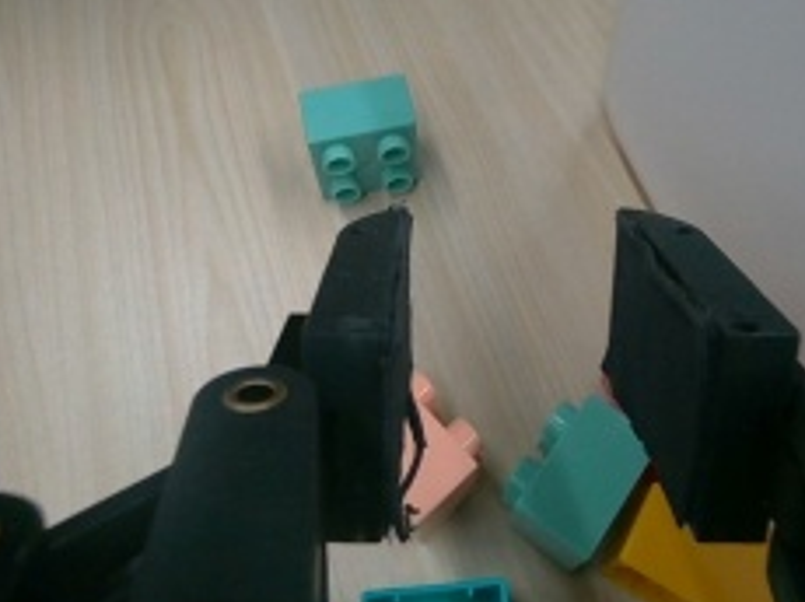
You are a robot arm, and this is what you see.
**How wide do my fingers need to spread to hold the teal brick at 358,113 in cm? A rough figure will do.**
Approx. 3 cm

